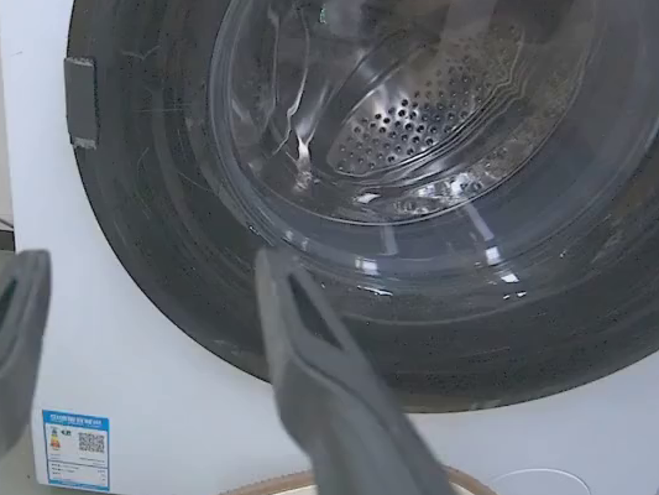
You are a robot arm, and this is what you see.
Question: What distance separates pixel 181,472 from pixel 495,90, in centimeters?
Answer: 44.8 centimeters

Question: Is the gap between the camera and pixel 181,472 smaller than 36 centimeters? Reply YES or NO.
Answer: NO

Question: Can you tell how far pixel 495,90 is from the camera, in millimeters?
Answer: 498 millimeters

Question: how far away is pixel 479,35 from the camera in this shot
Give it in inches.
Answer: 18.6 inches

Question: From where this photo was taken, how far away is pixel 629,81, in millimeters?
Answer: 463 millimeters

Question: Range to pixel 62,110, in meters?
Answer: 0.402 meters

